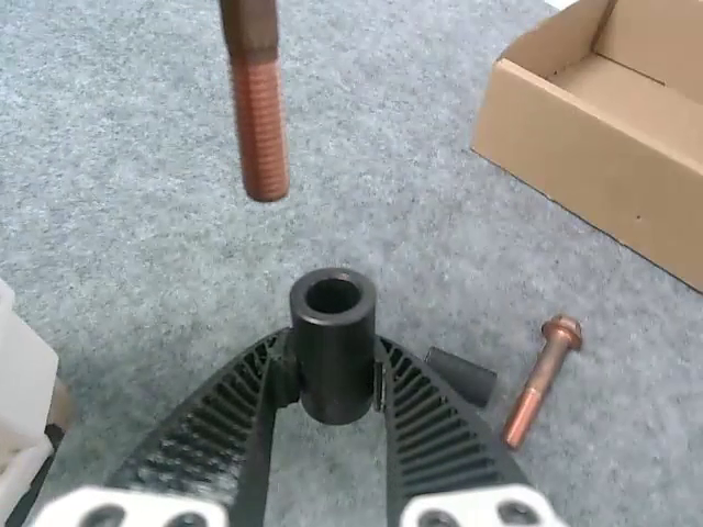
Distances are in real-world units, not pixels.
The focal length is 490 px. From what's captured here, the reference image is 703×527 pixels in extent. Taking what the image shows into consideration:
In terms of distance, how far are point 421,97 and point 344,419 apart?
0.305m

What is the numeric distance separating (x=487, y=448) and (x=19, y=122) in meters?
0.370

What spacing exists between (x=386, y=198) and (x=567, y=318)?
129mm

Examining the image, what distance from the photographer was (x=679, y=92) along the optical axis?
403 millimetres

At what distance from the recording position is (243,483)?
0.082 meters

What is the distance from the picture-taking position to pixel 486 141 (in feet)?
1.095

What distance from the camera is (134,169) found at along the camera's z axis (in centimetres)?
31.3

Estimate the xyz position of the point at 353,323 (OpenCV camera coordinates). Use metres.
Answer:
(-0.002, 0.013, 0.108)

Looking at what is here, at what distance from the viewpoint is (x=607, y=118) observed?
27.2 centimetres

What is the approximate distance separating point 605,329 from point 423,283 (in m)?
0.102

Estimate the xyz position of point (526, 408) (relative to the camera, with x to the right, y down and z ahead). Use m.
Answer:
(0.078, 0.068, 0.234)

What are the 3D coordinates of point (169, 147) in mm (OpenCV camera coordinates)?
(-127, -77, 327)

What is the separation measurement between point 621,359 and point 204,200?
0.252m

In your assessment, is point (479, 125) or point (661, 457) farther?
point (479, 125)

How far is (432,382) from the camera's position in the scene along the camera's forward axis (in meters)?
0.108

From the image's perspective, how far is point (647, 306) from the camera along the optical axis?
28.3cm

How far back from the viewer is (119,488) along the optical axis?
7.7 centimetres

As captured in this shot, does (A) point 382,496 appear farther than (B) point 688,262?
No

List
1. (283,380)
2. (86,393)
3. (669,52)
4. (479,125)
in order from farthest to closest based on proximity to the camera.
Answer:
(669,52) > (479,125) > (86,393) > (283,380)

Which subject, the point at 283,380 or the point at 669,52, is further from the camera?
the point at 669,52

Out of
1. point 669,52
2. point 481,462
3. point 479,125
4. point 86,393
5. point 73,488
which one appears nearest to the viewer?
point 481,462

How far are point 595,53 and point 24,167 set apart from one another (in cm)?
44.1

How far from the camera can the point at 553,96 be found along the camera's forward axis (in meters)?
0.282
